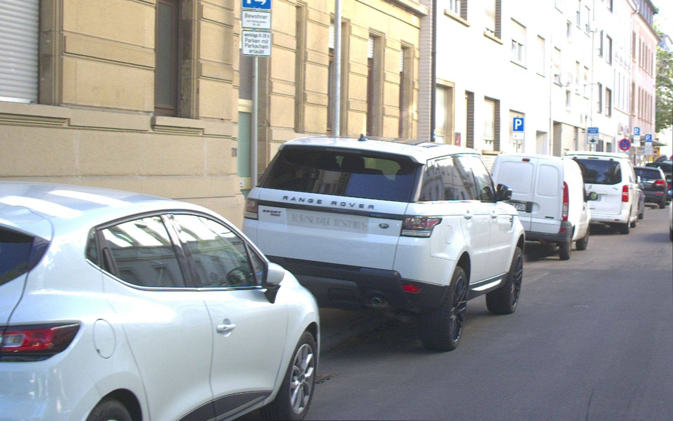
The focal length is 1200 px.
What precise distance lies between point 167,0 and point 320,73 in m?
6.38

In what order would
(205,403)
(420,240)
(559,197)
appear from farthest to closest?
1. (559,197)
2. (420,240)
3. (205,403)

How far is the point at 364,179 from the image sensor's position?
10161 mm

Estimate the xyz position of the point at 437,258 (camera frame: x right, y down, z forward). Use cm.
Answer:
(87, 43, 1004)

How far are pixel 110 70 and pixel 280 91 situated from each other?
5.31 meters

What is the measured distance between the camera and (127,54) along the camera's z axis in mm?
12209

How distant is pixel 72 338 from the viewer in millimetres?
4755

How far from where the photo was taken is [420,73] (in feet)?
85.3

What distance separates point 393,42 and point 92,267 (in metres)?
19.2

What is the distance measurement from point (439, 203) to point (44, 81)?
3964 millimetres

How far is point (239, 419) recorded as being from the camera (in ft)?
20.8

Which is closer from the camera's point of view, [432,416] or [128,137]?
[432,416]

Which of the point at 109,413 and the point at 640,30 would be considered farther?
the point at 640,30

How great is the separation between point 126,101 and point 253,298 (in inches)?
236

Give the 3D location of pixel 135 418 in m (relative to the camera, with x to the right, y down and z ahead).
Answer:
(-0.88, 0.93, 5.29)

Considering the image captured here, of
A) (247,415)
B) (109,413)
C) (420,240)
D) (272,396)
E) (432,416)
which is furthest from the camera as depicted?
(420,240)

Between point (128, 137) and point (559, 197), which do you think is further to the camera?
point (559, 197)

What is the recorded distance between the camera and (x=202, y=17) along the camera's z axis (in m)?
14.1

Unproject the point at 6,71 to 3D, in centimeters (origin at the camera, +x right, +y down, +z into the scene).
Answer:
(-291, -119, 1069)

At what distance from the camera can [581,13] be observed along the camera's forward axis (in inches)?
1936

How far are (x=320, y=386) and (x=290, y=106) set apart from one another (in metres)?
10.0

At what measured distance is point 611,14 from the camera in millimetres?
58741

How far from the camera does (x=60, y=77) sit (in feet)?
36.8
